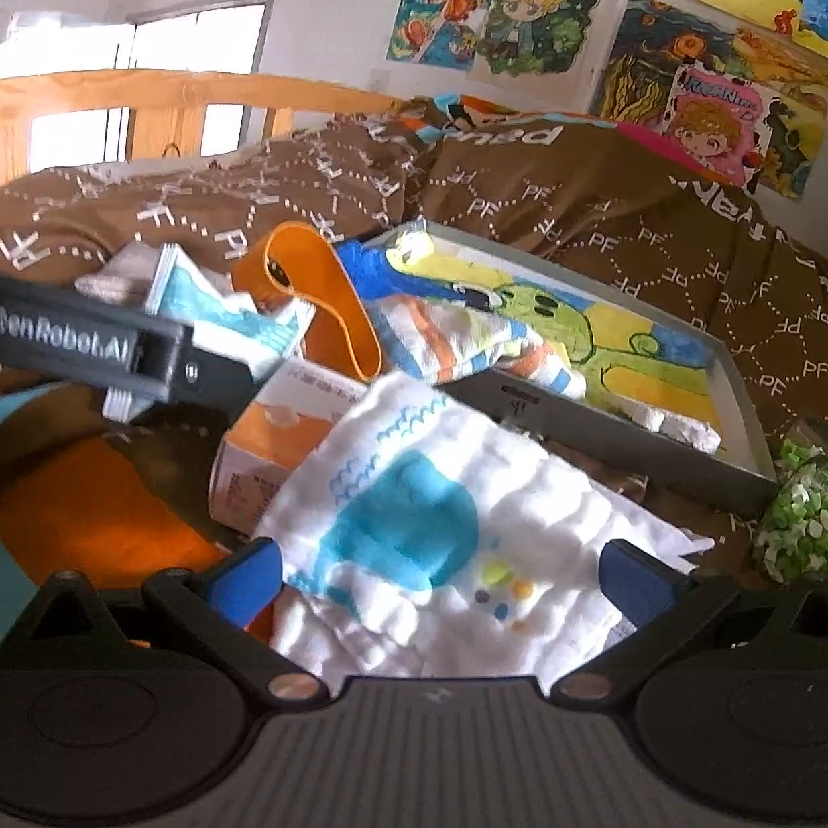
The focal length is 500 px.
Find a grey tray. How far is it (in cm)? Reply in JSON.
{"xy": [623, 426], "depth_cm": 28.1}
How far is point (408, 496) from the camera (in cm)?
16.2
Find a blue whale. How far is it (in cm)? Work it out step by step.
Pixel: (435, 513)
Endpoints: (342, 507), (440, 585)
Size in pixels = sqrt((440 - 342)^2 + (585 - 507)^2) = 125 px
True size ≈ 4.1 cm
Depth = focal length * true size / size in pixels = 500 * 4.1 / 125 = 16.4 cm
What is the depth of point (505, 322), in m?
0.280
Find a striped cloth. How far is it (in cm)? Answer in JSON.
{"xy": [475, 339], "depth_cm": 27.8}
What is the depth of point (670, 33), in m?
0.773
